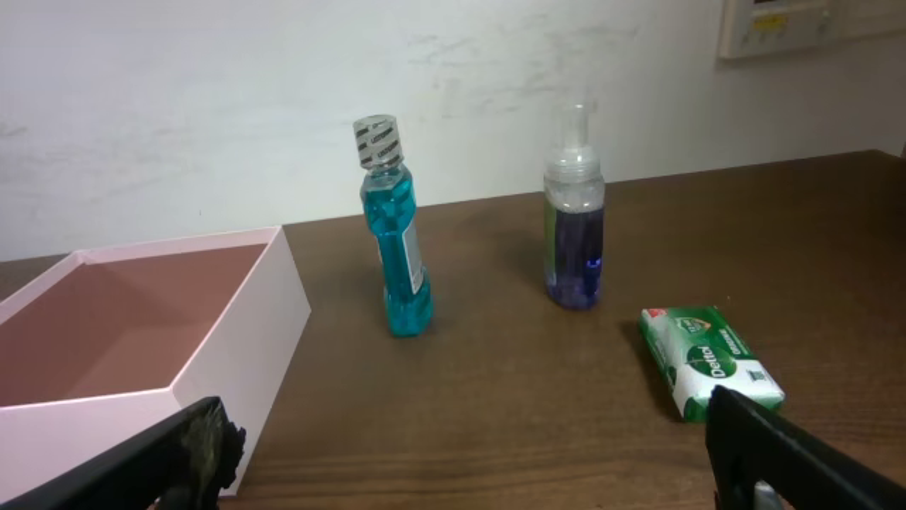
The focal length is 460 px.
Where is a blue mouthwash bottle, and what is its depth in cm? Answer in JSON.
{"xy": [388, 193], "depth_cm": 32.7}
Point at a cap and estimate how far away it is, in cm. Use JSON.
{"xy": [375, 128], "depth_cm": 32.1}
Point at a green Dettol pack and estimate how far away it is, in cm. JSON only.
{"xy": [702, 354], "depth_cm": 28.8}
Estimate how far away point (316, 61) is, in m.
0.531
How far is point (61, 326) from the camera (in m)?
0.383
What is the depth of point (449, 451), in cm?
28.8
